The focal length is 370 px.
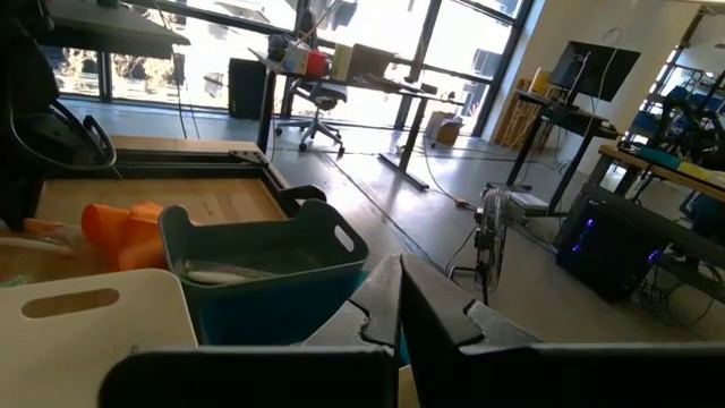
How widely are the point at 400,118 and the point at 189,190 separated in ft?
13.51

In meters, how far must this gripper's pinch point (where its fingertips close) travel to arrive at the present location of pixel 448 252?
2.36

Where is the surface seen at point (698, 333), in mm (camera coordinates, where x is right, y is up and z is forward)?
(2107, -834, 2322)

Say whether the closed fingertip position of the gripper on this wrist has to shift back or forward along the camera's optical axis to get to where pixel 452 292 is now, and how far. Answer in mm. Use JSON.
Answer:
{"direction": "back", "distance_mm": 32}

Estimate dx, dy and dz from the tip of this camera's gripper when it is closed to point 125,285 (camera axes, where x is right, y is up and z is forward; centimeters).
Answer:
(-20.7, -4.7, 18.2)

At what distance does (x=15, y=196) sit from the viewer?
1.282 ft

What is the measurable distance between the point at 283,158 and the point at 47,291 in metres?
2.90

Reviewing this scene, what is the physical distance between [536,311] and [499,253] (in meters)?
0.48

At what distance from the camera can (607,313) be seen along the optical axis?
225.4cm

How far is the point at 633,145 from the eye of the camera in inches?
104.99

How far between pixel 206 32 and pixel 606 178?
3.62 meters

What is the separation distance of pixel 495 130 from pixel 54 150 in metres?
5.36

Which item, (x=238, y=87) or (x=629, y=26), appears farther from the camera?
(x=629, y=26)

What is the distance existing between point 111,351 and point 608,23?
583.2 centimetres

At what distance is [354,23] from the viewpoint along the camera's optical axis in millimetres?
3715

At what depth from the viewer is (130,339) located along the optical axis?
308 millimetres

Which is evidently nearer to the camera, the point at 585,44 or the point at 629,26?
the point at 585,44

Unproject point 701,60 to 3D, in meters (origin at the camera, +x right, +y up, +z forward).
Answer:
(3.814, 1.648, 4.162)

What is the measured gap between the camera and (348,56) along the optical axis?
7.567 feet

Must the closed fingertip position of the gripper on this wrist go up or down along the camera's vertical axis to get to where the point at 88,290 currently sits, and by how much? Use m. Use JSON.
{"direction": "down", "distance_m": 0.048}

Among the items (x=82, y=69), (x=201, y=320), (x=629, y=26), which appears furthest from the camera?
(x=629, y=26)

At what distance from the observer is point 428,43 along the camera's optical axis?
423.4 cm

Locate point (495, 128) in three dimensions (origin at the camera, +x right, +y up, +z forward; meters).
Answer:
(1.788, 1.072, 5.193)

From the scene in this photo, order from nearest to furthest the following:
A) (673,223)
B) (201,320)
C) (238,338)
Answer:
(201,320) < (238,338) < (673,223)

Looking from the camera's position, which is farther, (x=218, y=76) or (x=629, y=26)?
(x=629, y=26)

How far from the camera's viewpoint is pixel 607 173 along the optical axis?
291.7 cm

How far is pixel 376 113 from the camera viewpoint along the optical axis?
4.33 metres
